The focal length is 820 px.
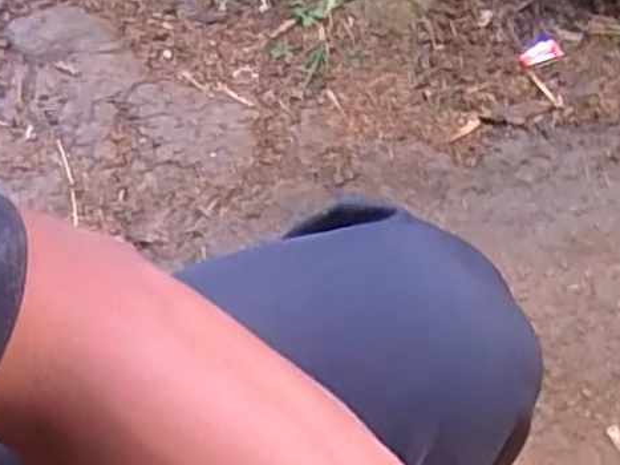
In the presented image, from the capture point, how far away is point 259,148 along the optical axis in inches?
32.75

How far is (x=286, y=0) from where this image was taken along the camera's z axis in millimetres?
928

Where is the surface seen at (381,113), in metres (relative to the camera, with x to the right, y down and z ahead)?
(0.075, -0.124, 0.843)

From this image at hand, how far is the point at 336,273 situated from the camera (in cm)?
31.5

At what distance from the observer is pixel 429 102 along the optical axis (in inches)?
33.66

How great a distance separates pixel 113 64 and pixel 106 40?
0.119ft

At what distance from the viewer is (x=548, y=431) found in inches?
26.39

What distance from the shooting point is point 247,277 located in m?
0.331

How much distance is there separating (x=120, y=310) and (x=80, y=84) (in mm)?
681

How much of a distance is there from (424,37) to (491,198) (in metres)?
0.207

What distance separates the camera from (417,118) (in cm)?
84.4

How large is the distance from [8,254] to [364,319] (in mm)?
126

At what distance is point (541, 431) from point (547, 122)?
333 millimetres

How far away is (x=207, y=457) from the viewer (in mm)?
229

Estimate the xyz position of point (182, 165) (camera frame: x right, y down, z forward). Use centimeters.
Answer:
(-12.6, -6.8, 82.5)

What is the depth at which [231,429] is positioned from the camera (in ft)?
0.763

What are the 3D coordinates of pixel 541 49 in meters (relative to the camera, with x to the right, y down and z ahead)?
(0.260, -0.205, 0.893)
